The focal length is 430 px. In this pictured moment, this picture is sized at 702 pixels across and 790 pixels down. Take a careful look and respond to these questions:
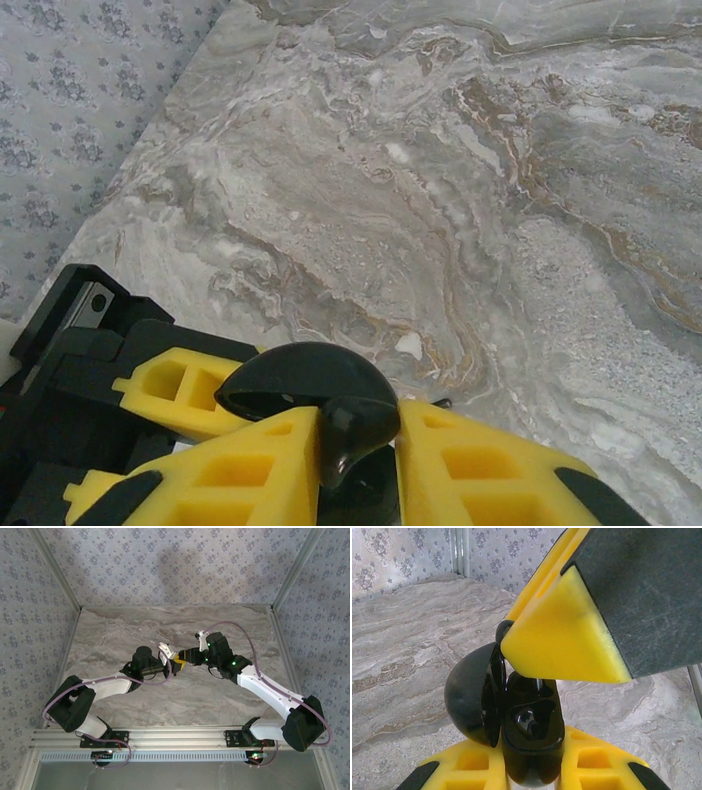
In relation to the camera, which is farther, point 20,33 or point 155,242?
point 20,33

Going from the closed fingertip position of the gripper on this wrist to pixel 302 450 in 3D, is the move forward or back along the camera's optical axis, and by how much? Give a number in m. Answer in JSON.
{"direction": "back", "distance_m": 0.022}

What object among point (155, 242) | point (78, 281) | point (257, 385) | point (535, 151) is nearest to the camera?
point (257, 385)

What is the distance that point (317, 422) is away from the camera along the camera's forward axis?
0.284 ft

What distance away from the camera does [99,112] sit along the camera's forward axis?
0.627m

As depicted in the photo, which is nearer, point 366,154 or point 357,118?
point 366,154

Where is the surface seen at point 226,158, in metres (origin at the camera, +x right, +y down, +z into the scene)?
(-0.150, -0.125, 0.508)

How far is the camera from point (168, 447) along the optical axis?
15.2 centimetres

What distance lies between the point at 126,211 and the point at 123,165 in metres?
0.103

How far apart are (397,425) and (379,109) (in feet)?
1.272

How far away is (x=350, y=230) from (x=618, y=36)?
0.869 ft

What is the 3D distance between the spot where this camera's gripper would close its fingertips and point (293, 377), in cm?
1.8

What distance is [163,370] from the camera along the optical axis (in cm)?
12.1

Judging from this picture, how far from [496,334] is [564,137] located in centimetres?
16.1

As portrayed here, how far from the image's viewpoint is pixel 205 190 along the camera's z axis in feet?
1.636

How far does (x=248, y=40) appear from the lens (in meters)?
0.604

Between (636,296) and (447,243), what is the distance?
0.420 ft

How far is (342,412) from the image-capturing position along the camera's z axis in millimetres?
84

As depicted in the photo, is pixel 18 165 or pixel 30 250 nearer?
pixel 18 165

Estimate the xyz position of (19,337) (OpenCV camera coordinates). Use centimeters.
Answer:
(-10.1, 2.3, 12.8)

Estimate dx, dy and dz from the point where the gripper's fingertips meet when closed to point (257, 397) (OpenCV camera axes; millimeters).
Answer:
(-23, -5, 5)

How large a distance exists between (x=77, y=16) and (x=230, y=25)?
203mm

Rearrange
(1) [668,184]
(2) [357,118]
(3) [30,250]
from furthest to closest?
(3) [30,250], (2) [357,118], (1) [668,184]

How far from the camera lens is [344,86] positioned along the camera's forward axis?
0.463m

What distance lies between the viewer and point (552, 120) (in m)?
0.333

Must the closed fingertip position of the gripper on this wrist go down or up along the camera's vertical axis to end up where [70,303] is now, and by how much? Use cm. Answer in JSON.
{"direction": "up", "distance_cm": 2.2}

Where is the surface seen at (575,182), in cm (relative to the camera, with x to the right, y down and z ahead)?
(15.9, -5.8, 30.4)
